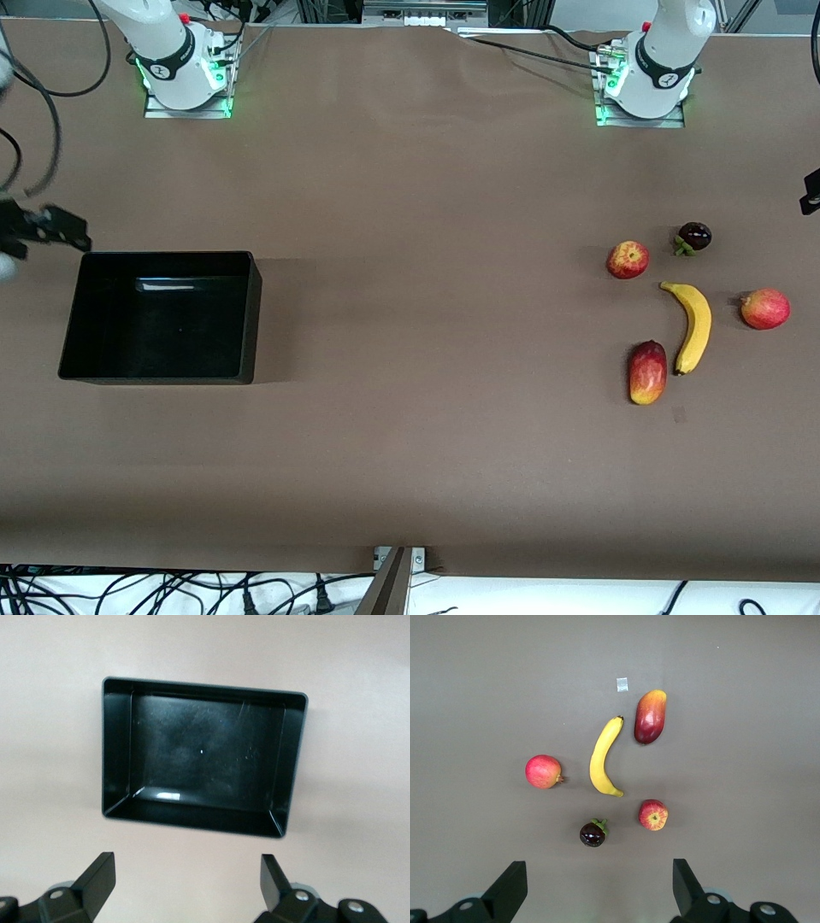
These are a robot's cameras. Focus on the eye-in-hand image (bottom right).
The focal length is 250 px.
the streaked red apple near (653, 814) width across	6.3 cm
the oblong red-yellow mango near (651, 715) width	6.5 cm
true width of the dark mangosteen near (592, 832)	6.5 cm
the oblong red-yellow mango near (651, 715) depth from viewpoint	52.5 cm
